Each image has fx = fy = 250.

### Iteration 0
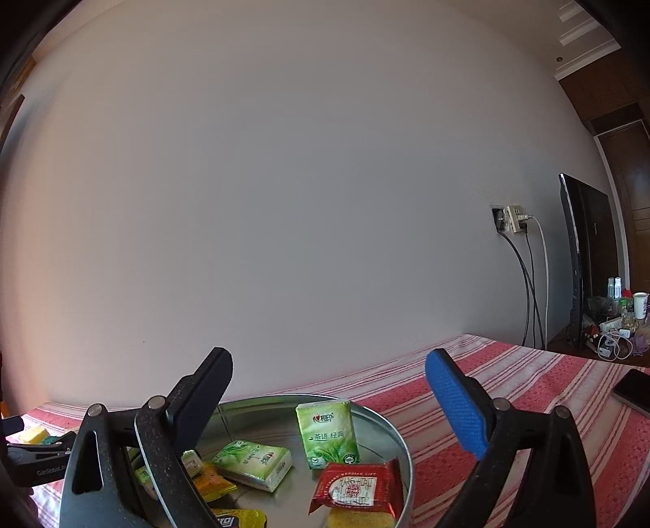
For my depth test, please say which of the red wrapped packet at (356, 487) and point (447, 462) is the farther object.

point (447, 462)

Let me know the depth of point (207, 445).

roughly 23.7 centimetres


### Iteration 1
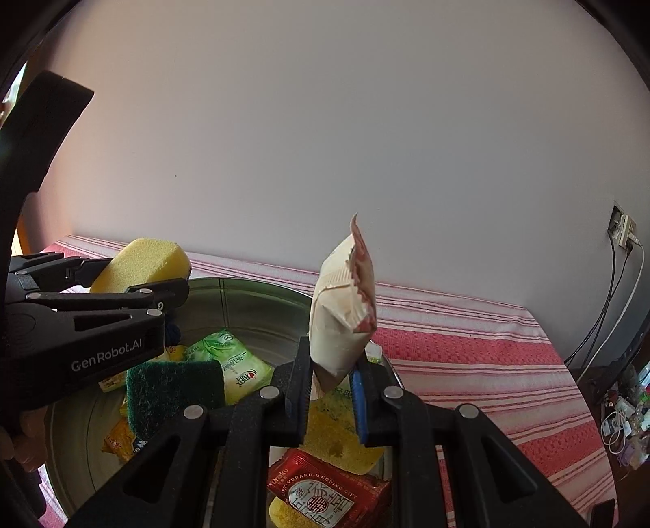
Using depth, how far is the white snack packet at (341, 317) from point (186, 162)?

roughly 35.9 centimetres

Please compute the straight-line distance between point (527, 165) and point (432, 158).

roughly 17.1 centimetres

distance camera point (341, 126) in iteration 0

roughly 47.3 centimetres

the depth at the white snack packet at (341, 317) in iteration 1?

roughly 8.3 centimetres

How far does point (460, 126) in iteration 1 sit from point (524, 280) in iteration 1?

roughly 30.0 centimetres

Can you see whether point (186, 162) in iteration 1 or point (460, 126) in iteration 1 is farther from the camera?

point (186, 162) in iteration 1

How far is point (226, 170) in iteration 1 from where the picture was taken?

roughly 31.0 centimetres

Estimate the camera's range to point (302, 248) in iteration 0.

roughly 45.8 centimetres

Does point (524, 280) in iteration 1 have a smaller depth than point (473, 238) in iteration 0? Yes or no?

yes

